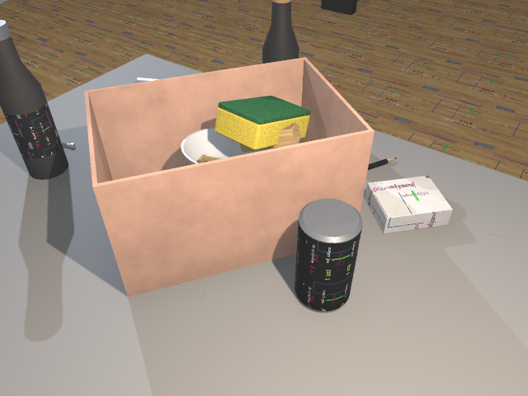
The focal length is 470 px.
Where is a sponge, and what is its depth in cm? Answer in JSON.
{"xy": [259, 120], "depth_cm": 53.9}
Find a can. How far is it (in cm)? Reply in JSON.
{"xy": [327, 253], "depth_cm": 47.2}
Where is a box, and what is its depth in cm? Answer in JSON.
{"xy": [407, 204], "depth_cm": 63.4}
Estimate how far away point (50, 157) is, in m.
0.71
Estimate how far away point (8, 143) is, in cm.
80.3
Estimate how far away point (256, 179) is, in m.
0.51
